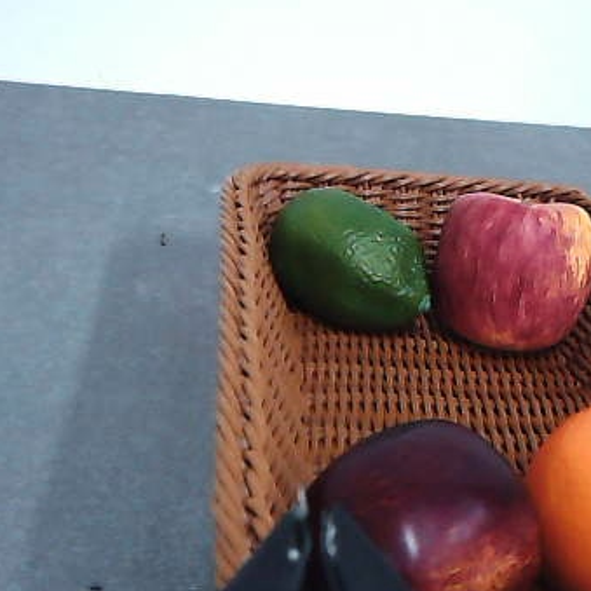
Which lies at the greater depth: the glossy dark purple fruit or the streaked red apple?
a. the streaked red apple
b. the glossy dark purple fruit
a
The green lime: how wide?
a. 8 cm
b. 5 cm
a
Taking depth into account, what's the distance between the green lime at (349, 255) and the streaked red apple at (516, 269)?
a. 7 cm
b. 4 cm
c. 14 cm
a
